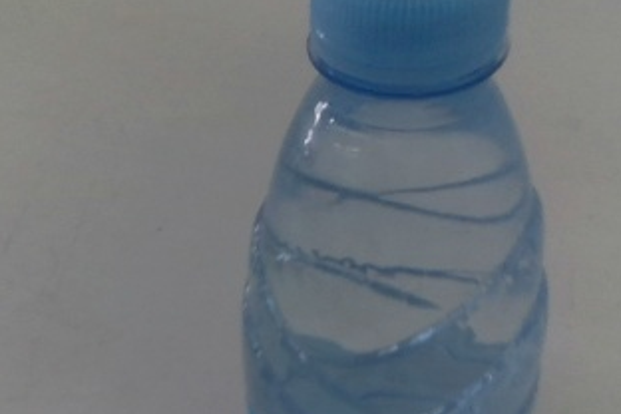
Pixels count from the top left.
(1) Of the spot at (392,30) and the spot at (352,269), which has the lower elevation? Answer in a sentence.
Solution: Of the spot at (392,30) and the spot at (352,269), the spot at (352,269) is lower.
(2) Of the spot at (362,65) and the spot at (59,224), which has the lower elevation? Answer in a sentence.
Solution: The one that's lower is the spot at (59,224).
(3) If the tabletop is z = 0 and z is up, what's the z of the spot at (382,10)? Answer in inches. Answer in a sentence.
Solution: Relative to the tabletop, the height of the spot at (382,10) is 6.1 inches.
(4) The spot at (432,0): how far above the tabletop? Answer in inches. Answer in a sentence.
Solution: Measured up from the tabletop, the spot at (432,0) is at 6.2 inches.
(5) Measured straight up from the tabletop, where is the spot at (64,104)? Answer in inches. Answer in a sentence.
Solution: Measured up from the tabletop, the spot at (64,104) is at 0.0 inches.
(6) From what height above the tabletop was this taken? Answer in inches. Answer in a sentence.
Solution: The camera is 8.8 inches above the tabletop.
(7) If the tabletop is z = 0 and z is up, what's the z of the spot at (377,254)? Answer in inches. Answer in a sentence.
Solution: Measured up from the tabletop, the spot at (377,254) is at 4.6 inches.
